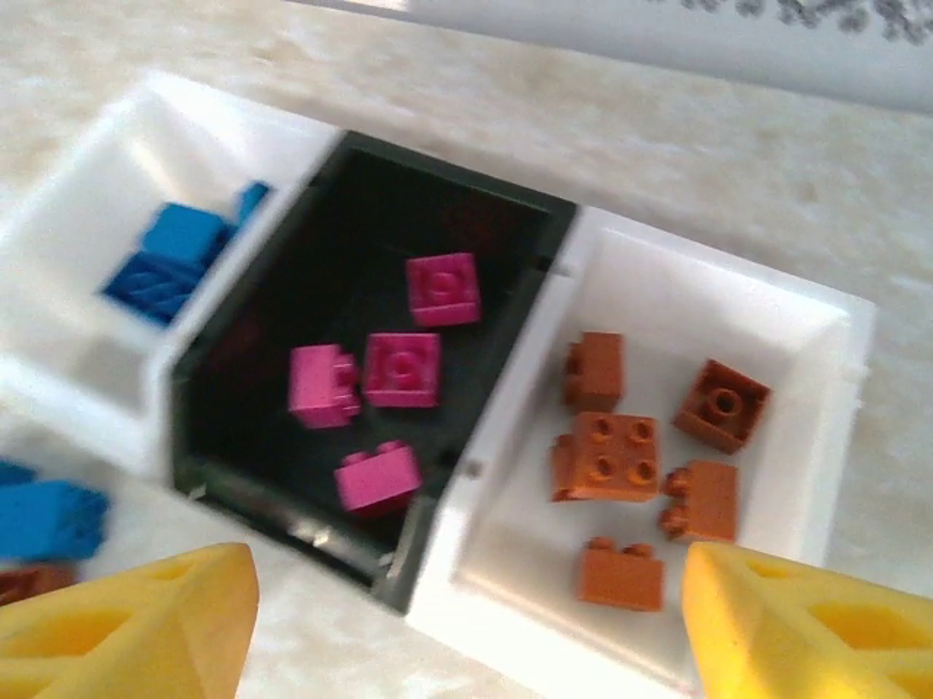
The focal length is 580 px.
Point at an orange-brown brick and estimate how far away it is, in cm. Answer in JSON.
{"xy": [623, 578], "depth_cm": 22.5}
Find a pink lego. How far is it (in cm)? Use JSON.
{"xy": [442, 283], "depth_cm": 29.9}
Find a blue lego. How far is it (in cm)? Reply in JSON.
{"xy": [50, 517], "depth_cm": 25.1}
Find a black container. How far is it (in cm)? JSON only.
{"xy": [384, 204], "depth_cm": 29.3}
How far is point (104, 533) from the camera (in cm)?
27.6
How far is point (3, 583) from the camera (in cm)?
25.0
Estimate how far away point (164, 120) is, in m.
0.304
